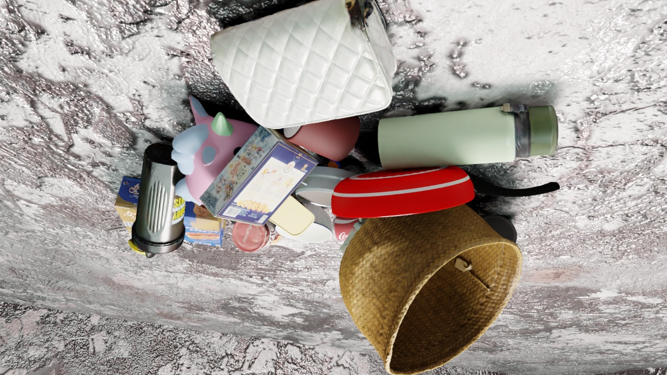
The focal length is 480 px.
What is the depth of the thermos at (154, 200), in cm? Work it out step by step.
Edges: (170, 144), (151, 257)
Real span across the view ≈ 20.5 cm
Apparent span = sqrt((170 - 151)^2 + (257 - 144)^2) = 115 px
Depth = focal length * real span / apparent span = 480 * 20.5 / 115 = 85.6 cm
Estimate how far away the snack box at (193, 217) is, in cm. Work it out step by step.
Edges: (115, 201), (225, 221)
Real span across the view ≈ 23.6 cm
Apparent span = sqrt((225 - 115)^2 + (221 - 201)^2) = 112 px
Depth = focal length * real span / apparent span = 480 * 23.6 / 112 = 101.1 cm
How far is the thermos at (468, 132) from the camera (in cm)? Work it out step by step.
Edges: (377, 142), (557, 129)
Real span across the view ≈ 24.8 cm
Apparent span = sqrt((557 - 377)^2 + (142 - 129)^2) = 180 px
Depth = focal length * real span / apparent span = 480 * 24.8 / 180 = 66.1 cm
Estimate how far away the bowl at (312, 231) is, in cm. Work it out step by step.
Edges: (274, 227), (332, 227)
Real span across the view ≈ 11.8 cm
Apparent span = 332 - 274 = 58 px
Depth = focal length * real span / apparent span = 480 * 11.8 / 58 = 97.7 cm
